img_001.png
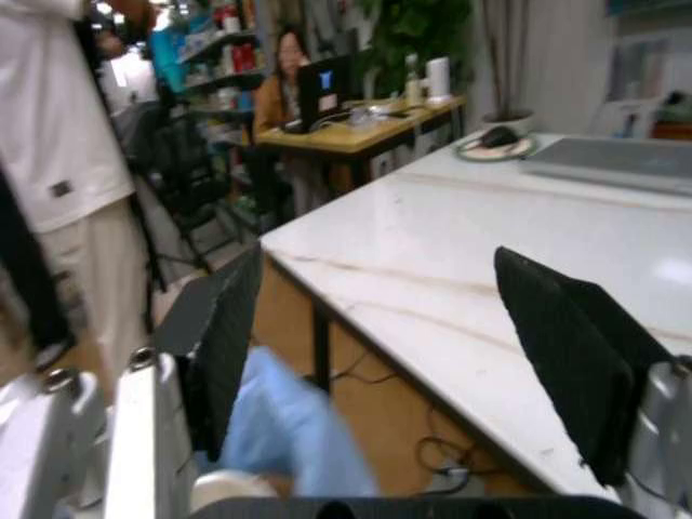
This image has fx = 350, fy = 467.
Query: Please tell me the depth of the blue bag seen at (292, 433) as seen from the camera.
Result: 21 centimetres
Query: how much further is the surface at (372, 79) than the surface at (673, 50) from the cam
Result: 119 centimetres
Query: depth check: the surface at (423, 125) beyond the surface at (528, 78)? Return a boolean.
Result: false
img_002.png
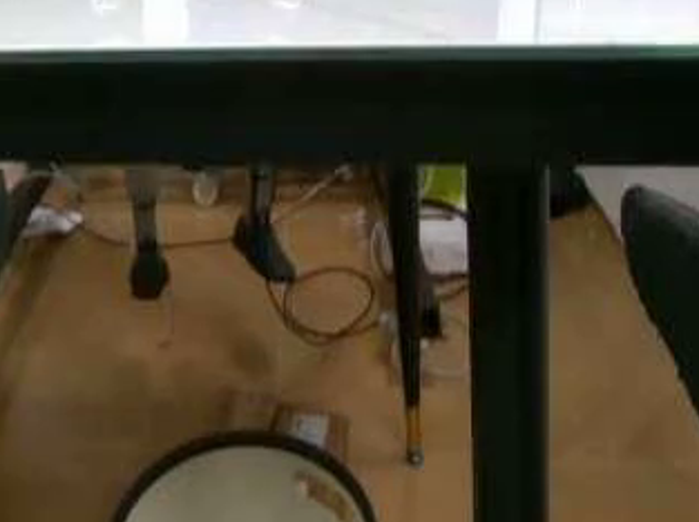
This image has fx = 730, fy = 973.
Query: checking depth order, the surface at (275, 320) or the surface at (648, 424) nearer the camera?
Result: the surface at (648, 424)
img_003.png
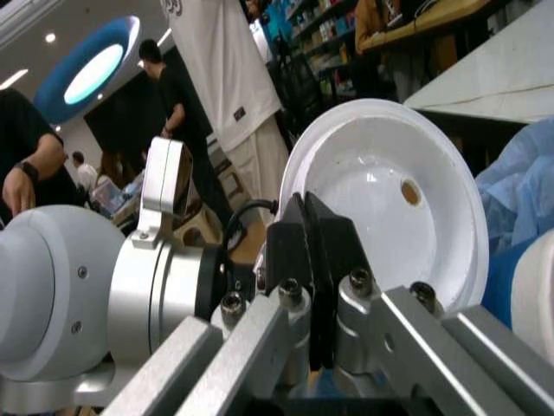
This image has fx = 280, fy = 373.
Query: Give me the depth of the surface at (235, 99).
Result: 119 centimetres
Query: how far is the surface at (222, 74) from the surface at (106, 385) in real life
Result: 111 centimetres
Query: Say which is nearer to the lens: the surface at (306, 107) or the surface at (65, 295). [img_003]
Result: the surface at (65, 295)
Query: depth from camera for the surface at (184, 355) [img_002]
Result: 158 centimetres
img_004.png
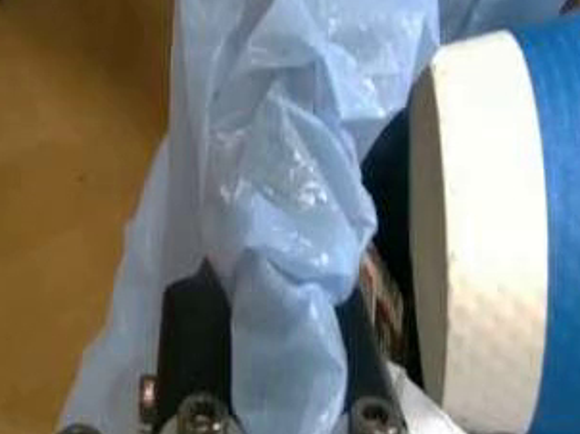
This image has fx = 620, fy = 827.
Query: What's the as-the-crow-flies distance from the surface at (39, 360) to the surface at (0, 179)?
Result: 24 centimetres
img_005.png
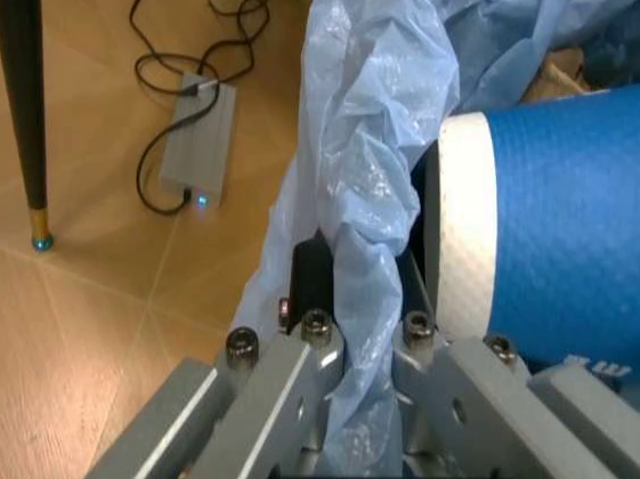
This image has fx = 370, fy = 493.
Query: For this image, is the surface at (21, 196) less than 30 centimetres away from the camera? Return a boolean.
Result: false
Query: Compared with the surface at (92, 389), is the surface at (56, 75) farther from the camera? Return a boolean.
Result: true
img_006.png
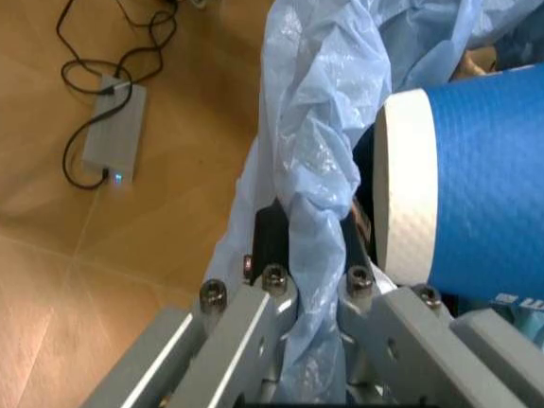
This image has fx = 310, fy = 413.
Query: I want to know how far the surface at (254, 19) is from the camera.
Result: 147 centimetres
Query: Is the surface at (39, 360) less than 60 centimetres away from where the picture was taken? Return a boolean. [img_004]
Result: false
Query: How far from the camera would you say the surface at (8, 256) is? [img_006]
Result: 74 centimetres
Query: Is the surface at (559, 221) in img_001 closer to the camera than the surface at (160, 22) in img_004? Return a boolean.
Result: true
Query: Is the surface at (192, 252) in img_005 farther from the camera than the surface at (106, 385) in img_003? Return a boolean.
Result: true
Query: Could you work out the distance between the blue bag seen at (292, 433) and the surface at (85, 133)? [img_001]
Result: 120 centimetres
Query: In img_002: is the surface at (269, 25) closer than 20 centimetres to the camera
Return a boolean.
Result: false
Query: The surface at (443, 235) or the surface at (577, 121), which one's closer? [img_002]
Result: the surface at (577, 121)
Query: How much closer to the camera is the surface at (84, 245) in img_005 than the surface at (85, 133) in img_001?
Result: 32 centimetres
